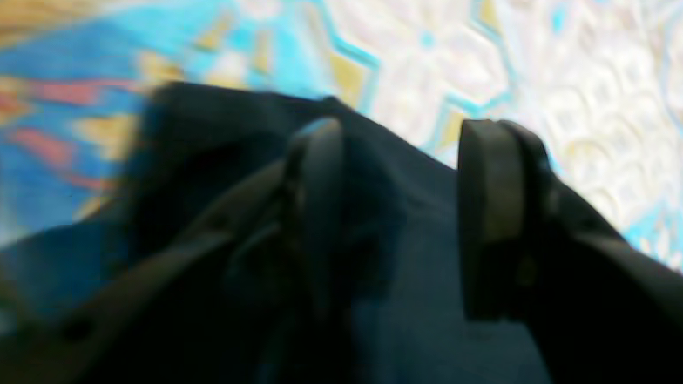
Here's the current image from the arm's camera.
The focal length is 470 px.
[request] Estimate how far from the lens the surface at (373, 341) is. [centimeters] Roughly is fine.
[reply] roughly 16 cm
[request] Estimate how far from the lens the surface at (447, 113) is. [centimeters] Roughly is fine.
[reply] roughly 18 cm
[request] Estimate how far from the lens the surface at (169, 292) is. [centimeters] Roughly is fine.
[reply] roughly 7 cm
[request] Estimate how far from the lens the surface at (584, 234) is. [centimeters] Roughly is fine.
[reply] roughly 7 cm
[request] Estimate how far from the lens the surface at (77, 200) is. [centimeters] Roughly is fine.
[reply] roughly 14 cm
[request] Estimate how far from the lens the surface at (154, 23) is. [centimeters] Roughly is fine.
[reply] roughly 14 cm
